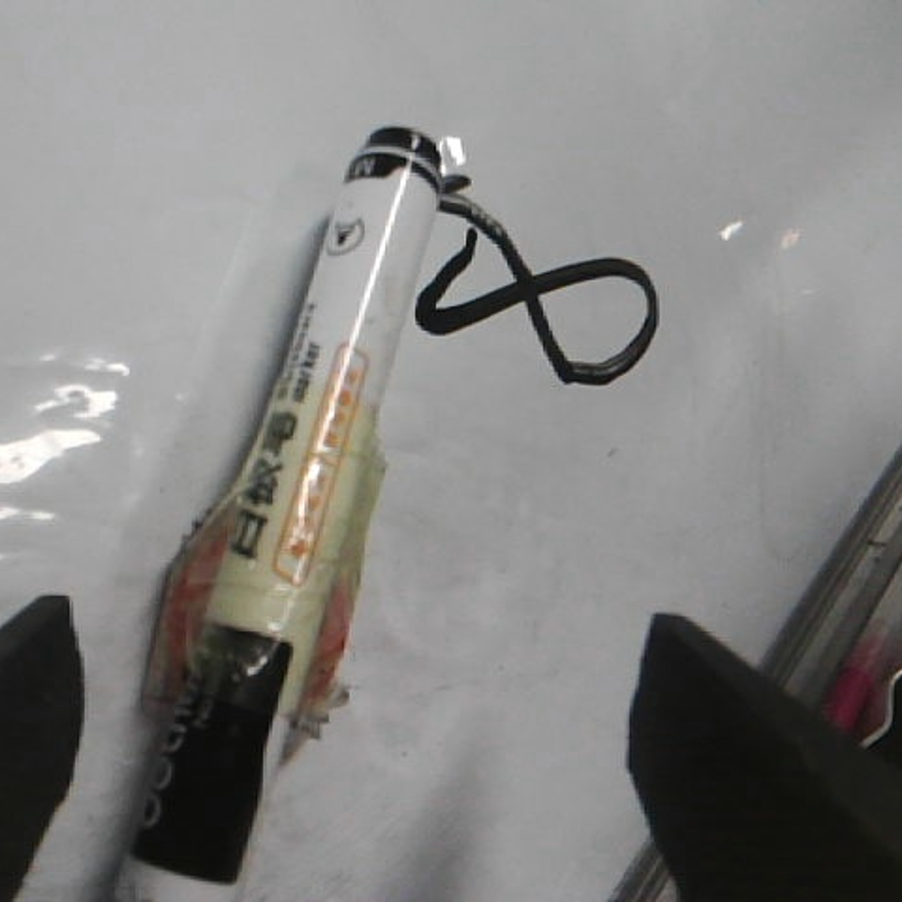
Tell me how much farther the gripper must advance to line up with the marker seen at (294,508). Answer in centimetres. 1.5 cm
